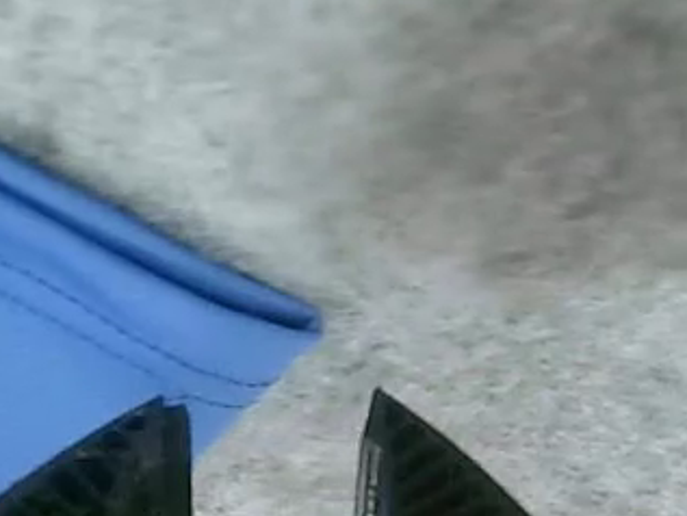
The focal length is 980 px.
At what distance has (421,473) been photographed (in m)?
0.114

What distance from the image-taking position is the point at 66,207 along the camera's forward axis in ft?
0.420

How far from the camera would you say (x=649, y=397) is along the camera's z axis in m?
0.161

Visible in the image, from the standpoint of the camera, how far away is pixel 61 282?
139mm

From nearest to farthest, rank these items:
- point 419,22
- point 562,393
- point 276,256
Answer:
point 419,22 < point 276,256 < point 562,393

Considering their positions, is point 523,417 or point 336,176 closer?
point 336,176

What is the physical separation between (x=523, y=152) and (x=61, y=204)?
60 millimetres

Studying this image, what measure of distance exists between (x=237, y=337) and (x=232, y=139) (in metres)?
0.034

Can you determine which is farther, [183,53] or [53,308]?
[53,308]

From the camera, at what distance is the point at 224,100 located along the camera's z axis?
118 mm

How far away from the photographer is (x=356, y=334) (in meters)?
0.149

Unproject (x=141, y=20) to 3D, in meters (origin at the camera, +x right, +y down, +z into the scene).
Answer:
(-0.023, -0.027, 0.110)

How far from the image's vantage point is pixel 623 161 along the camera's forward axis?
0.127 meters

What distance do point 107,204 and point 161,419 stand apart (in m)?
0.030

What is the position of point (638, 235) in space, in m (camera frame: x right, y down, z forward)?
(0.039, -0.003, 0.136)

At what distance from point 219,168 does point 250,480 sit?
73 millimetres

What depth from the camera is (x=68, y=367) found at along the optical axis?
153 millimetres

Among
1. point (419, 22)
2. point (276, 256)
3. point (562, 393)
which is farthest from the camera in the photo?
point (562, 393)

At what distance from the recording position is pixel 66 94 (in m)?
0.117

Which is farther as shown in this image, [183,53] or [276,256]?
[276,256]

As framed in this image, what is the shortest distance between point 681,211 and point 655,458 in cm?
5.8

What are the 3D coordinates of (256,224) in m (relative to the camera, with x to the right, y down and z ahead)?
(-0.012, -0.005, 0.132)

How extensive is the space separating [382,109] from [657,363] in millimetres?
66
